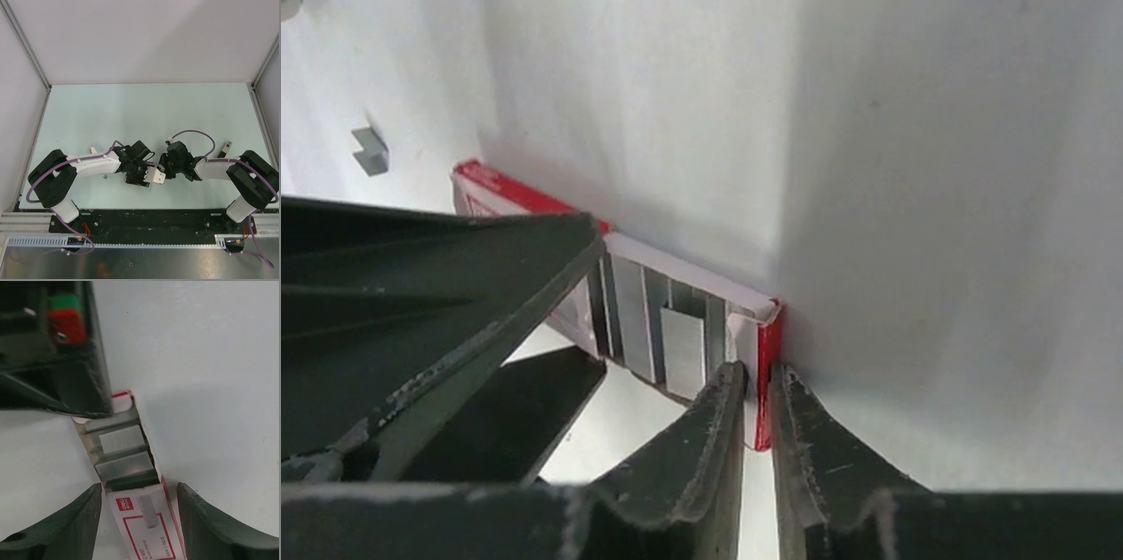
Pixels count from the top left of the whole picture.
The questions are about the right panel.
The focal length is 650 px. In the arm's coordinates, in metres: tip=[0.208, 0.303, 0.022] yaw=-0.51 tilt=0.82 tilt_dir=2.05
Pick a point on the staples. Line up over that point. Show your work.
Staples: pixel (680, 335)
Spot straight below the gripper: (760, 354)
Error right in the image ≈ -0.019 m
Error up in the image ≈ 0.001 m
Image right, in the arm's axes = (cos(yaw), sin(yaw)) = (cos(-0.51), sin(-0.51)) = (0.873, -0.488)
Image up, in the arm's axes = (-sin(yaw), cos(yaw)) = (0.488, 0.873)
Move = error right × image right + error up × image up = -0.019 × (0.873, -0.488) + 0.001 × (0.488, 0.873) = (-0.016, 0.010) m
New position = tip + move = (0.208, 0.303) + (-0.016, 0.010) = (0.192, 0.313) m
Distance to move = √((-0.016)² + 0.010²) = 0.019 m
Lined up already (within 0.02 m)? 0.019 < 0.02, so yes
